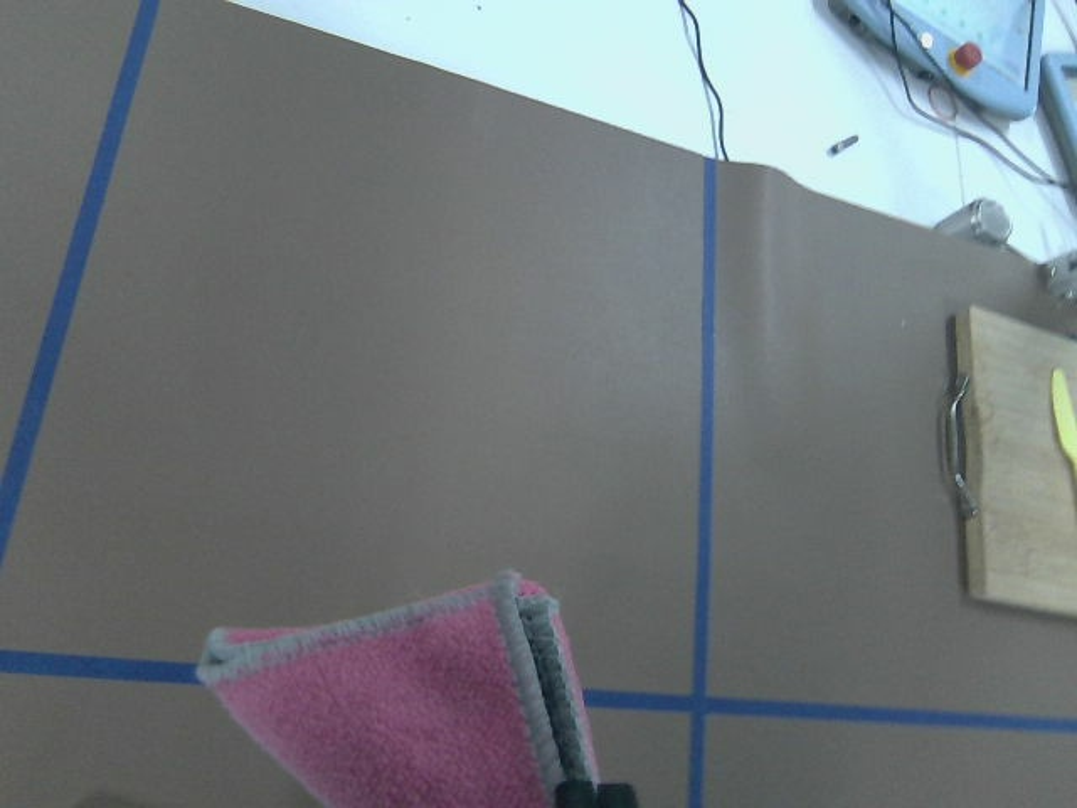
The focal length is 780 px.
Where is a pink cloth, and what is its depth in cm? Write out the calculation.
Location: (435, 702)
Edges: (258, 741), (577, 680)
Size in the image = √((577 - 258)² + (741 - 680)²) = 325 px
Real size ≈ 7.0 cm
Depth = focal length · real size / size in the image = 780 · 7.0 / 325 = 16.8 cm
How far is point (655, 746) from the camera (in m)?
0.490
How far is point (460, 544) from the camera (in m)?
0.477
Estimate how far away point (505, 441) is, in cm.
50.5
